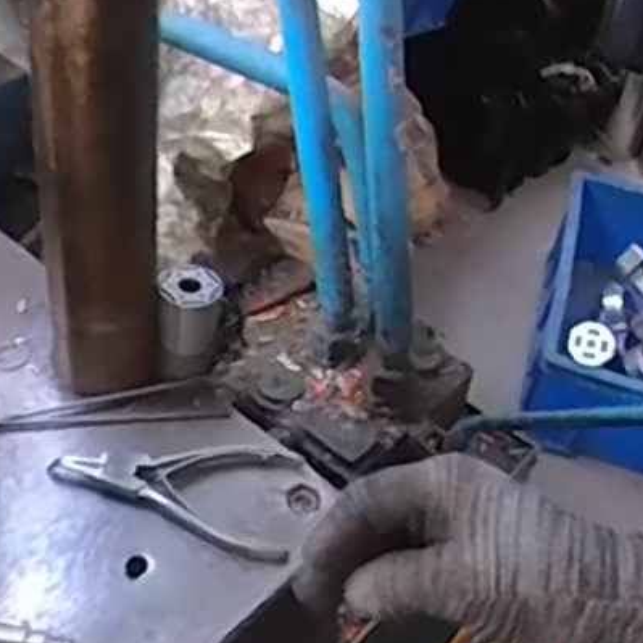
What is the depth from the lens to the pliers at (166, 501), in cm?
56.9
